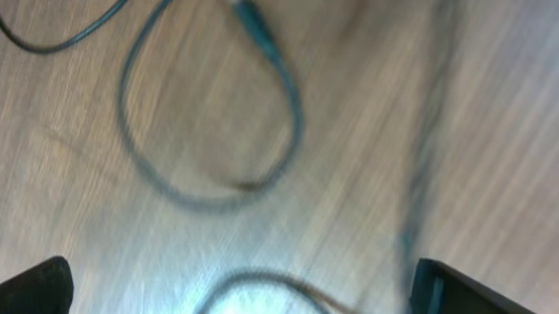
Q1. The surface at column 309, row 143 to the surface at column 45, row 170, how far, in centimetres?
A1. About 19.8 centimetres.

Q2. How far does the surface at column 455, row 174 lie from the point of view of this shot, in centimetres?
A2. About 17.9 centimetres.

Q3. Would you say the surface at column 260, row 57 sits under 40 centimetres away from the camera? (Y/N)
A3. Y.

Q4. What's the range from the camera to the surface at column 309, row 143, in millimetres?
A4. About 196 millimetres.

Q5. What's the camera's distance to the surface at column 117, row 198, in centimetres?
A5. About 23.6 centimetres.

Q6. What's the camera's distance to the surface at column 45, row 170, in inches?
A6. About 9.9 inches.

